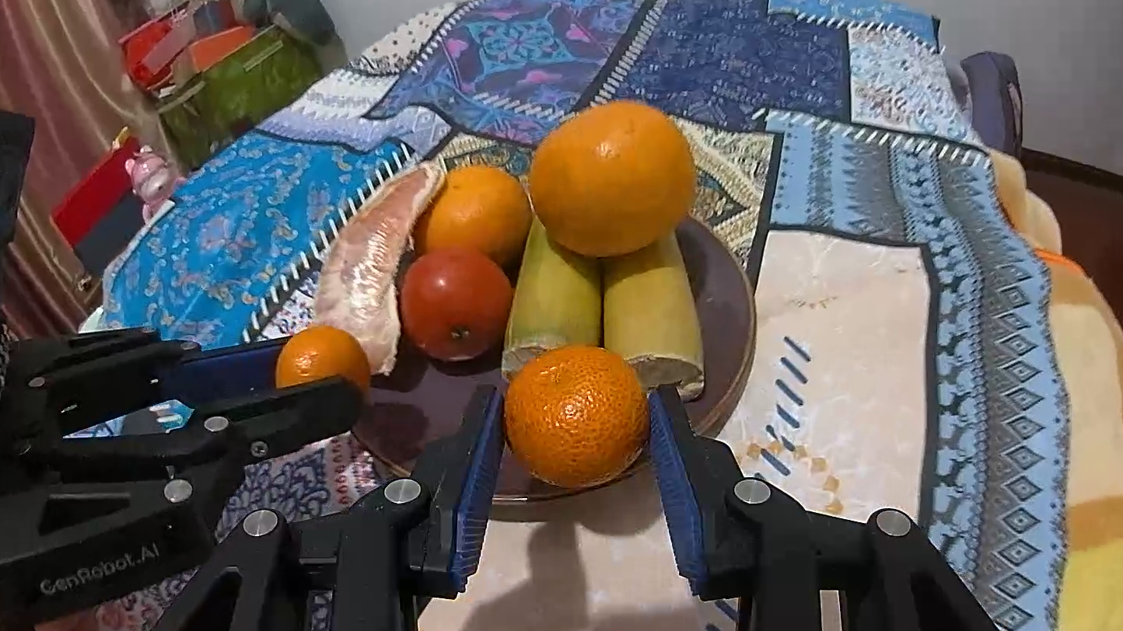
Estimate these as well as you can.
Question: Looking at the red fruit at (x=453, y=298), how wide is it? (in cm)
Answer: 5 centimeters or so.

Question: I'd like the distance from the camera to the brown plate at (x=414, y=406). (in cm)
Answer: Looks like 19 centimeters.

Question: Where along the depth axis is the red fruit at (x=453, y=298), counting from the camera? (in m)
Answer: Somewhere near 0.18 meters.

